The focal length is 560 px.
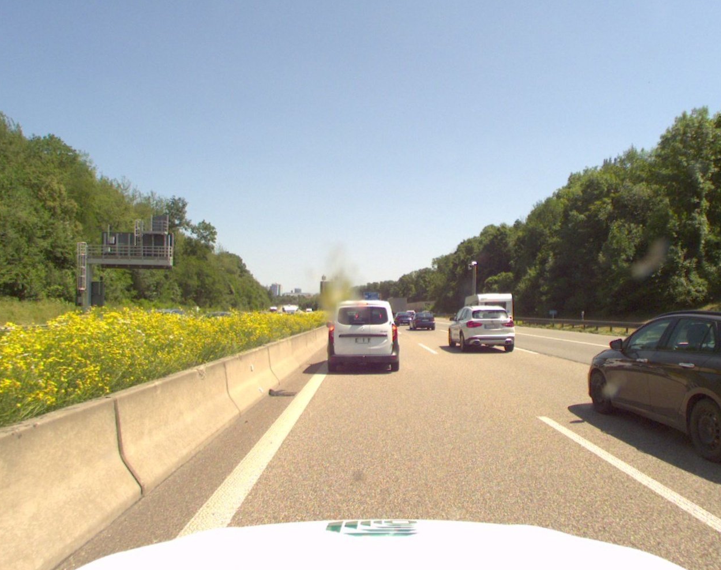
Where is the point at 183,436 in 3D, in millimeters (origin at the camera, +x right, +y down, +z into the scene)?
(-1844, 1568, 5790)

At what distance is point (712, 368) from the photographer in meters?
5.47

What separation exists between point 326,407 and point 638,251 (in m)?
48.0

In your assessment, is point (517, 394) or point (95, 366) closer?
point (95, 366)

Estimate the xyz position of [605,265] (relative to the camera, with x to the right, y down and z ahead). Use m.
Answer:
(21.58, -1.64, 49.22)

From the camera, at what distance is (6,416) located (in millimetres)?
3395

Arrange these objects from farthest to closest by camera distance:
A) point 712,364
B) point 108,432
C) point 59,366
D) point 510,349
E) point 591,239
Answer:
point 591,239, point 510,349, point 712,364, point 108,432, point 59,366

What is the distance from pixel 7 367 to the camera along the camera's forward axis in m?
3.41

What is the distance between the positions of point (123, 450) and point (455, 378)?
8.60m

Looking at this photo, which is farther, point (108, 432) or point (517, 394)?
point (517, 394)

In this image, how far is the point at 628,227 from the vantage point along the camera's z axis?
166 feet

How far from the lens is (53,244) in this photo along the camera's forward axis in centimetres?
6119

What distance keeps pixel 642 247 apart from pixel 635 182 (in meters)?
8.59

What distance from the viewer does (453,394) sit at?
9.82 metres

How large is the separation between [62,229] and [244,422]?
6539cm

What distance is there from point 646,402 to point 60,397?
6357mm

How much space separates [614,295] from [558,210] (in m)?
31.6

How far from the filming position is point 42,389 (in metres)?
3.64

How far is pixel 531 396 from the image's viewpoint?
956 centimetres

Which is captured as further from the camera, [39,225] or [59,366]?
[39,225]

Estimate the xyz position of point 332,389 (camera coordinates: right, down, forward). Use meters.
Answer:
(-0.53, 2.03, 10.87)

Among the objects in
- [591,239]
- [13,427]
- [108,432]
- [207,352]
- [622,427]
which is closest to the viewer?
[13,427]

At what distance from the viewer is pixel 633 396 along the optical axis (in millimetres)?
7087
